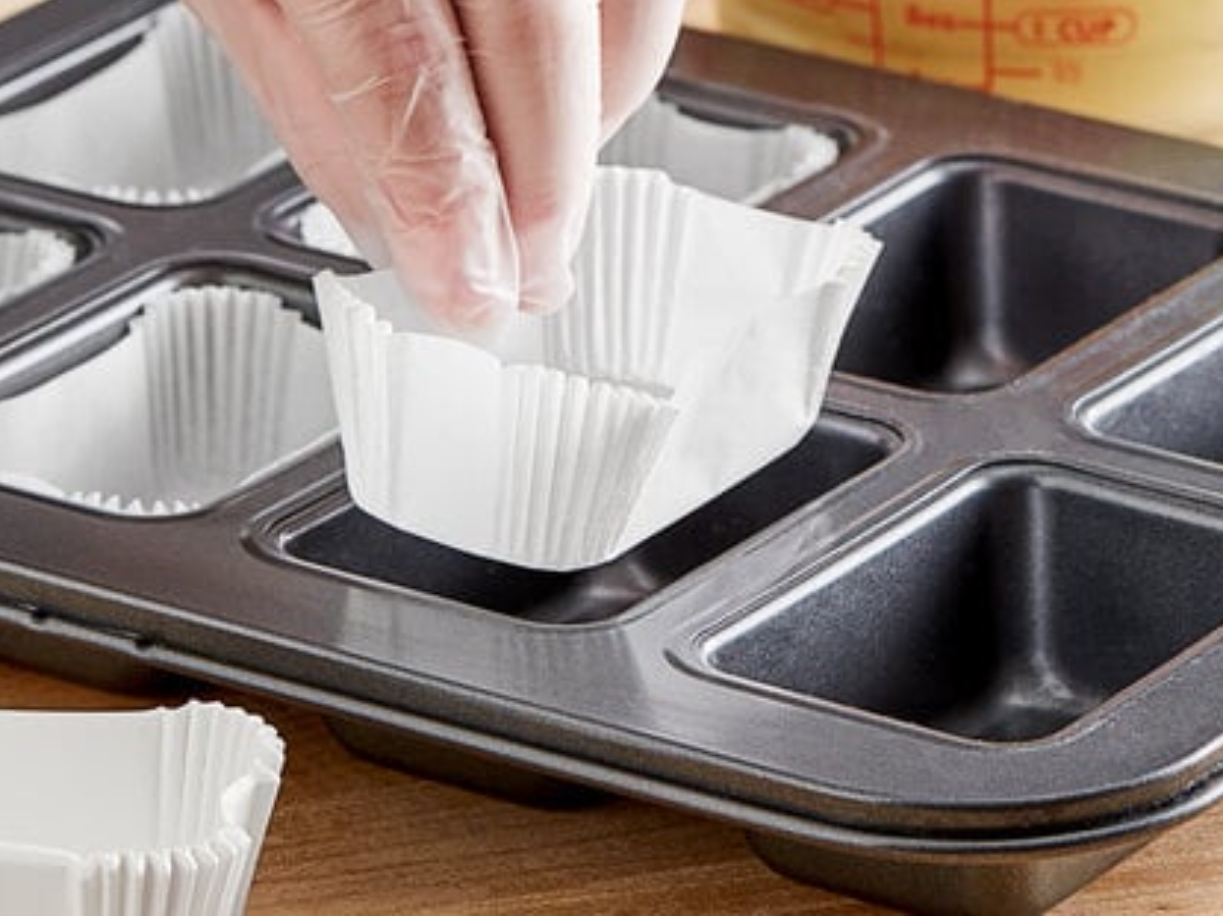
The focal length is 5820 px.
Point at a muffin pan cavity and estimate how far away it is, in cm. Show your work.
Position in the image: (596, 581)
Endpoints: (284, 552), (891, 446)
Size in pixels = √((891 - 284)² + (552 - 446)²) = 616 px
Real size ≈ 9.6 cm
Depth = focal length × real size / size in pixels = 5820 × 9.6 / 616 = 90.7 cm
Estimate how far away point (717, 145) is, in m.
1.043
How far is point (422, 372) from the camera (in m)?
0.862
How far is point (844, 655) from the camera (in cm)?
86.8
